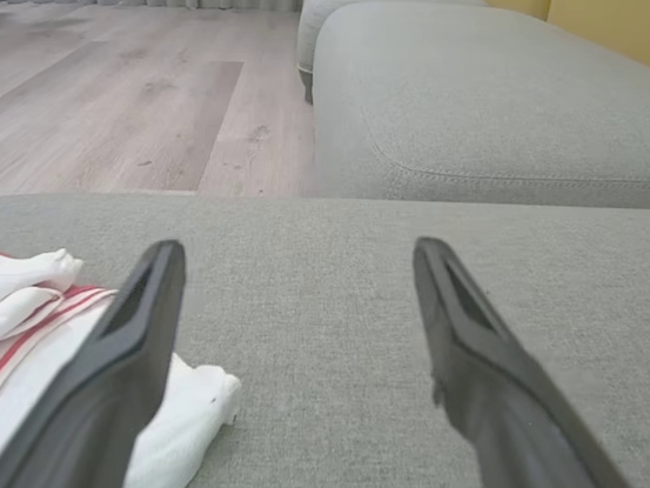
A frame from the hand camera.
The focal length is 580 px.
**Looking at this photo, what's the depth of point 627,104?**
71.3 cm.

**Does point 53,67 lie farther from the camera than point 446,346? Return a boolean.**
True

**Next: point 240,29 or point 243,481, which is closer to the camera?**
I'd say point 243,481.

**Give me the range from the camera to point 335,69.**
105.4 cm or so.

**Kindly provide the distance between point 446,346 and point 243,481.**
Looks like 14.7 cm.

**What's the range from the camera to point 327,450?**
Depth: 22.1 cm.

